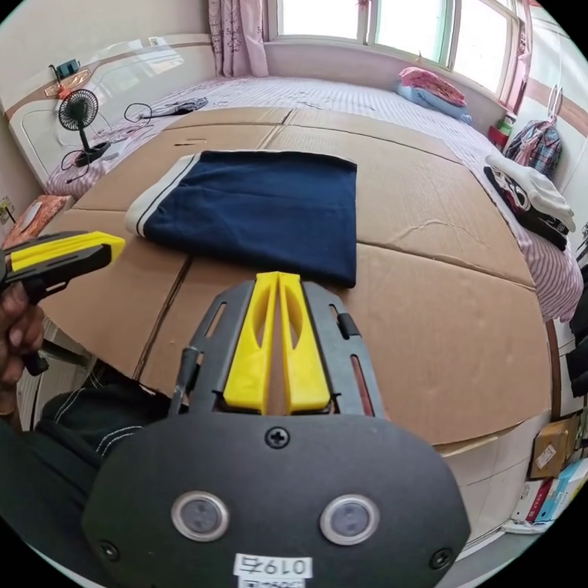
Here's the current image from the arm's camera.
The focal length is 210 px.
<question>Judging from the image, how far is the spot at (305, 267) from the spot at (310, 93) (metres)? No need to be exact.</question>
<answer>1.69 metres.</answer>
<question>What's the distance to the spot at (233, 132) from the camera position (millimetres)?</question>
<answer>606 millimetres.</answer>
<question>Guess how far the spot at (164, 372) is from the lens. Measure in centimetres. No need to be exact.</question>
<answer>25 centimetres.</answer>
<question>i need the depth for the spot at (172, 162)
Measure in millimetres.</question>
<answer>495 millimetres.</answer>
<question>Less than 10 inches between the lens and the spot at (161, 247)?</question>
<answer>No.</answer>
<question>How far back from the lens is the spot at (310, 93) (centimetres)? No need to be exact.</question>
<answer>113 centimetres.</answer>
